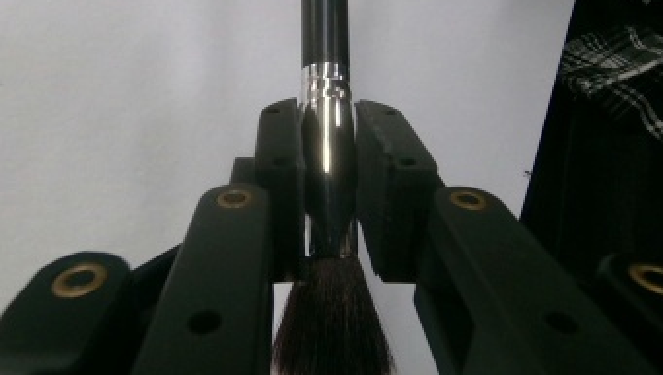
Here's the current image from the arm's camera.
The straight-line distance between the spot at pixel (310, 274) and the soft dark bristle tuft near (333, 331) is 1.3 cm.
The straight-line distance between the spot at pixel (584, 51) and the spot at pixel (197, 300) is 29.9 cm.
The straight-line distance between the spot at pixel (304, 360) and the spot at pixel (335, 272) is 2.0 cm.
The straight-line distance between the spot at pixel (520, 327) and the spot at pixel (487, 158) is 15.0 cm.
The soft dark bristle tuft near (333, 331) has a depth from the camera of 9.2 cm.
Looking through the camera, the spot at pixel (310, 274) is about 9.6 cm away.
